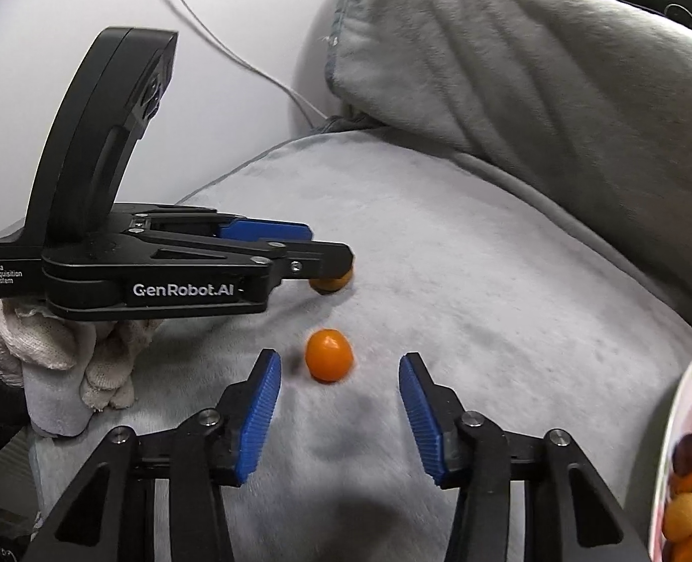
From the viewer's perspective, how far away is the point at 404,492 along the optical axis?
10.8 cm

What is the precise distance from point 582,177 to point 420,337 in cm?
17.9

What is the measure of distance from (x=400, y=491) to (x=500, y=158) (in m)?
0.26

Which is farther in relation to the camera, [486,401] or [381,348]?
[381,348]

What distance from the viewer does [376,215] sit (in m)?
0.23

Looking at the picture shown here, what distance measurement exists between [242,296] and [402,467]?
0.323 feet

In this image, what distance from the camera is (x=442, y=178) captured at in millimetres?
256

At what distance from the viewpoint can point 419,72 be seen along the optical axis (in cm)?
24.4

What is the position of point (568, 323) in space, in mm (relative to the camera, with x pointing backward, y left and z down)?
(-150, -134, 26)

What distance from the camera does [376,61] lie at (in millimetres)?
254

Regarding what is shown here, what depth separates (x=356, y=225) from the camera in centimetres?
22.5

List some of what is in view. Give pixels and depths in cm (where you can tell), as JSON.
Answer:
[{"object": "plate", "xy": [671, 440]}, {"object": "small orange fruit", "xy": [329, 354], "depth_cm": 13.9}]

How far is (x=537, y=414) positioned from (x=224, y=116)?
0.36 metres

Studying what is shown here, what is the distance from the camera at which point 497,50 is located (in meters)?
0.17

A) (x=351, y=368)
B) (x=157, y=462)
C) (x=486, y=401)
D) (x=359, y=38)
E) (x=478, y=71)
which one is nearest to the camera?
(x=157, y=462)

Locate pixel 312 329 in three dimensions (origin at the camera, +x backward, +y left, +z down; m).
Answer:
(-0.172, 0.019, 0.027)

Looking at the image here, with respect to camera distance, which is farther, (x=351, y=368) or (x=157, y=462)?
(x=351, y=368)

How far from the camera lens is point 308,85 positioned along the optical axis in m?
0.31
